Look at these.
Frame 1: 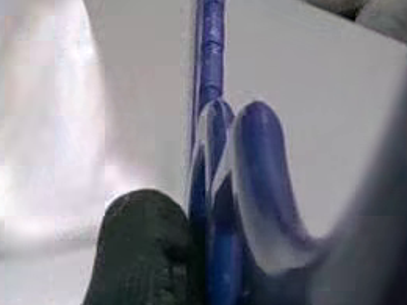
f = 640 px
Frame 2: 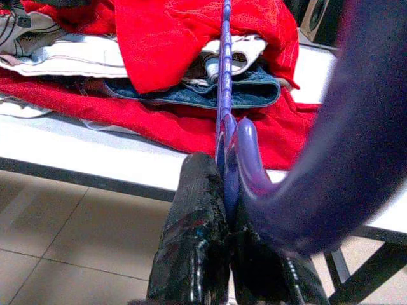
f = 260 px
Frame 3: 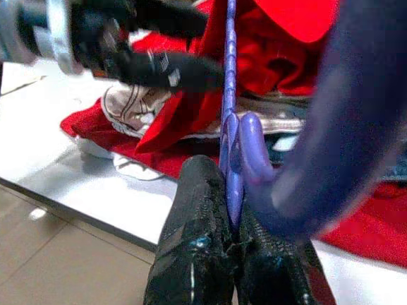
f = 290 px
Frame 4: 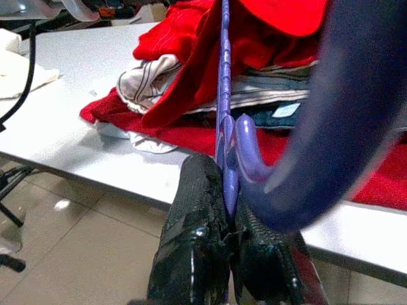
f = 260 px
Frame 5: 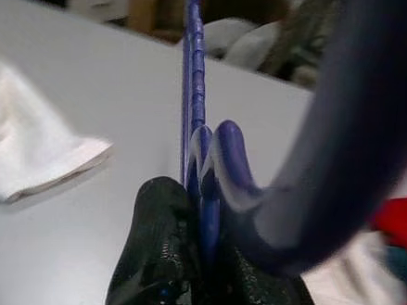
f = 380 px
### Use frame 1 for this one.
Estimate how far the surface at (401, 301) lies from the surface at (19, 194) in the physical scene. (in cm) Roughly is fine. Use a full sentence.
The surface at (19, 194) and the surface at (401, 301) are 22 cm apart.

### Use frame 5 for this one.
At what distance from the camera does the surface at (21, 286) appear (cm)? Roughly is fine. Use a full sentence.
The camera is separated from the surface at (21, 286) by 18 cm.

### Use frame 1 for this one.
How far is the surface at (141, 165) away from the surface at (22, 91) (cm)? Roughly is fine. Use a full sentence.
The vector from the surface at (141, 165) to the surface at (22, 91) has a length of 7 cm.

